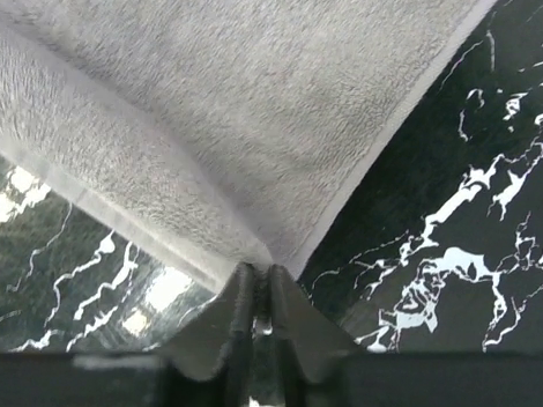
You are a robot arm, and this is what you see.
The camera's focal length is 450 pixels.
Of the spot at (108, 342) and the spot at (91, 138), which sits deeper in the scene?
The spot at (108, 342)
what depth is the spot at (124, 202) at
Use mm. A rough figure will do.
160 millimetres
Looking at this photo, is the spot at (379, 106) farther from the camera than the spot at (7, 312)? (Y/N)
N
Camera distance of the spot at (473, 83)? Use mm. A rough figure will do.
203 millimetres
